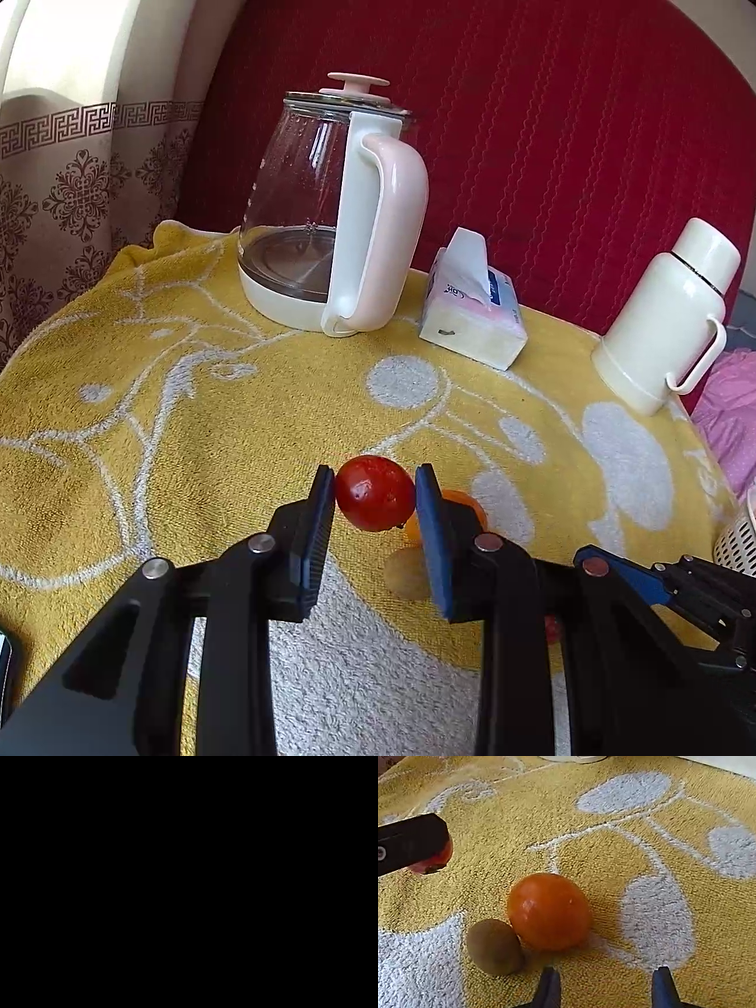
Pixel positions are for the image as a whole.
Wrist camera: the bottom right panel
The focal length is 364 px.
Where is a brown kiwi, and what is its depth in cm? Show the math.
Position in the image: (495, 947)
Endpoints: (480, 921), (506, 976)
Size in the image = √((506 − 480)² + (976 − 921)²) = 61 px
Real size ≈ 2.9 cm
Distance = focal length × real size / size in the image = 364 × 2.9 / 61 = 17.3 cm
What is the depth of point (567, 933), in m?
0.167
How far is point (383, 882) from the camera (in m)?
0.230
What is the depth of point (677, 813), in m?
0.228
